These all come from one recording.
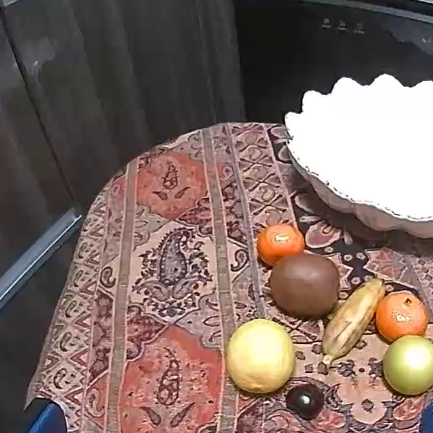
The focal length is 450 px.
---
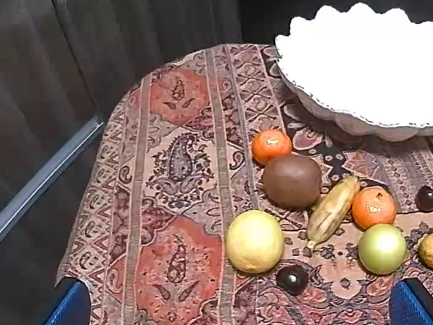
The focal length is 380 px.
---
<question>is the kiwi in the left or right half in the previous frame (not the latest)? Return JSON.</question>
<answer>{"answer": "right"}</answer>
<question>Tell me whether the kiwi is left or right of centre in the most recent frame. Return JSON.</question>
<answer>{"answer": "right"}</answer>
